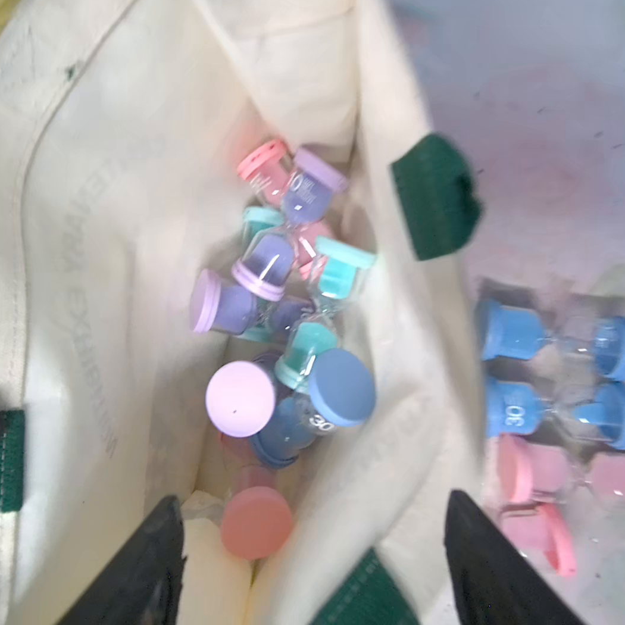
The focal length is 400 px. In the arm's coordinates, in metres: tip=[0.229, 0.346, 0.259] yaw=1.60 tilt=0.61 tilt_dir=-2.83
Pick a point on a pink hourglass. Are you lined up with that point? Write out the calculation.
Pink hourglass: pixel (256, 521)
Where the gripper would land if lowered straight down: (350, 402)
Error right in the picture: about -0.059 m
Error up in the picture: about -0.071 m
Picture right, in the arm's axes = (cos(yaw), sin(yaw)) = (cos(1.60), sin(1.60)) = (-0.029, 1.000)
Picture up, in the arm's axes = (-sin(yaw), cos(yaw)) = (-1.000, -0.029)
Move = error right * picture right + error up * picture up = -0.059 * (-0.029, 1.000) + (-0.071) * (-1.000, -0.029) = (0.073, -0.057) m
Target = tip + move = (0.229, 0.346) + (0.073, -0.057) = (0.302, 0.289) m
Length of the move = sqrt(0.073^2 + (-0.057)^2) = 0.093 m
Lined up (within 0.02 m)? 0.093 >= 0.02, so no
